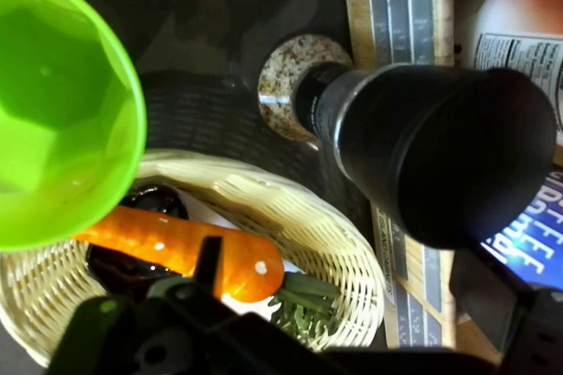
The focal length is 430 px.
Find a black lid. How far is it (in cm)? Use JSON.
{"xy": [448, 132], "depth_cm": 12.9}
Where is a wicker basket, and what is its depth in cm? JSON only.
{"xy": [42, 282], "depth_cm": 23.7}
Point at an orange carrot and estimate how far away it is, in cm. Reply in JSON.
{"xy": [156, 237], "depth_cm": 21.9}
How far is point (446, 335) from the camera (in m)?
0.272
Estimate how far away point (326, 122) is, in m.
0.189
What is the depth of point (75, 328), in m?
0.101
